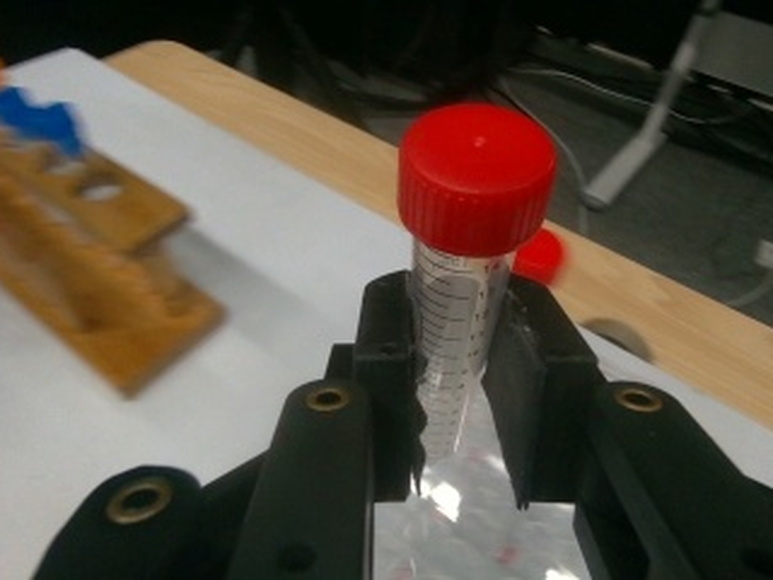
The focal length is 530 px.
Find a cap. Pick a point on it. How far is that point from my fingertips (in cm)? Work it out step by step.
Where the fingertips would meet: at (441, 320), depth: about 11.2 cm
Cap: at (477, 163), depth: about 5.6 cm
Ahead = object depth - fingertip depth = 5.6 - 11.2 = -5.6 cm
Right of the fingertips: about -0.1 cm
Down from the fingertips: about -2.0 cm
Straight-line distance = sqrt(ahead^2 + right^2 + down^2) = sqrt((-5.6)^2 + (-0.1)^2 + (-2.0)^2) = 5.9 cm
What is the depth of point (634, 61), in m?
1.876
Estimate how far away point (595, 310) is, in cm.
35.0
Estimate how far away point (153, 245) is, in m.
0.231
